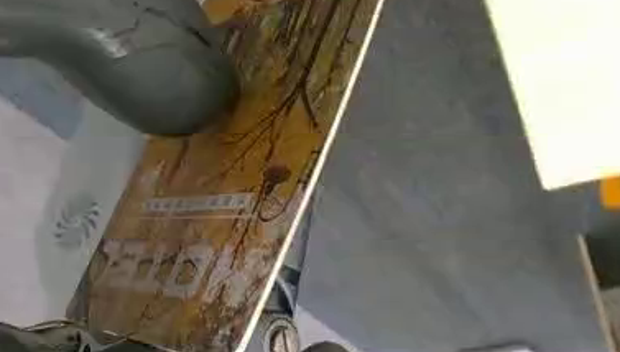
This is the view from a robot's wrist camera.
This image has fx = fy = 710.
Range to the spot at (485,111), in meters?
1.79
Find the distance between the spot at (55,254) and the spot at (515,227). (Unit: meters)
1.68
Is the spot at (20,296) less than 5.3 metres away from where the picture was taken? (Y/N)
Y
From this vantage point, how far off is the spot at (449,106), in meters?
1.76
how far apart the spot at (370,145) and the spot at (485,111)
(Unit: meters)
0.29
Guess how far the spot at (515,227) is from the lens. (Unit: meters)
2.37
